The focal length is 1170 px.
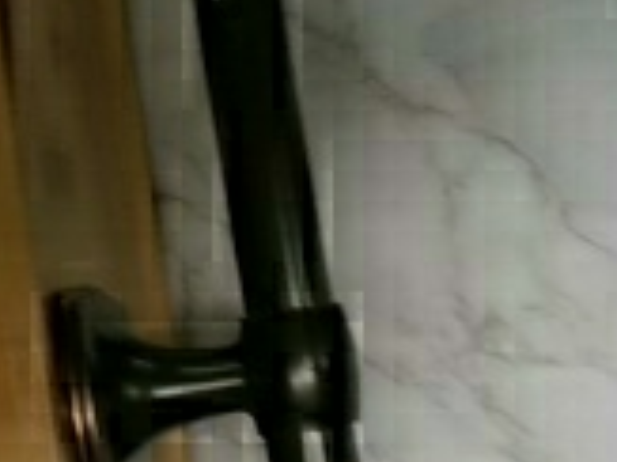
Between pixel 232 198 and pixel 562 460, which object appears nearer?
pixel 232 198

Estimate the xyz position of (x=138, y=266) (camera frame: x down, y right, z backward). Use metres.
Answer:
(0.010, -0.049, -0.338)

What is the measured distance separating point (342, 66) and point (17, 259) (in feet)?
0.52

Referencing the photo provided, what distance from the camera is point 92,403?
9.83 inches

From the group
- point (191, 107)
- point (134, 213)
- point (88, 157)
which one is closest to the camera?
point (88, 157)

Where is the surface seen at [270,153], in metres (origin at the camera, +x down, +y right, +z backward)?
(-0.018, -0.009, -0.268)

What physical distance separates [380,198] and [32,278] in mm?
150

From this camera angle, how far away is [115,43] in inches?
13.70

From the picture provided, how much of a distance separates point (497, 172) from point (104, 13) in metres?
0.13

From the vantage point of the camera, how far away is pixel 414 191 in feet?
1.17

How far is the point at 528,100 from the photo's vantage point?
35.5 centimetres

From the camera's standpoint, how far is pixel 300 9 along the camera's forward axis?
365mm

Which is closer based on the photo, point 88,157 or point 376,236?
point 88,157

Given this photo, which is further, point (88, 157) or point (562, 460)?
point (562, 460)

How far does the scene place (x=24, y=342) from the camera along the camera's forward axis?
22.9 centimetres

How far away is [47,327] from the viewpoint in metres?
0.24

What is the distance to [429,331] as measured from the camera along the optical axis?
1.161 feet

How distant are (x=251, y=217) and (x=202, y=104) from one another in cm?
10.6

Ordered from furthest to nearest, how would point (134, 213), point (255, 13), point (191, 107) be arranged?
point (191, 107)
point (134, 213)
point (255, 13)

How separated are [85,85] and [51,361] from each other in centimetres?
10.4

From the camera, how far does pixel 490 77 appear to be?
357 millimetres

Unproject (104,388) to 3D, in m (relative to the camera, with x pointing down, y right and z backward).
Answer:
(0.034, -0.044, -0.253)

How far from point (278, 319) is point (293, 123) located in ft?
0.15
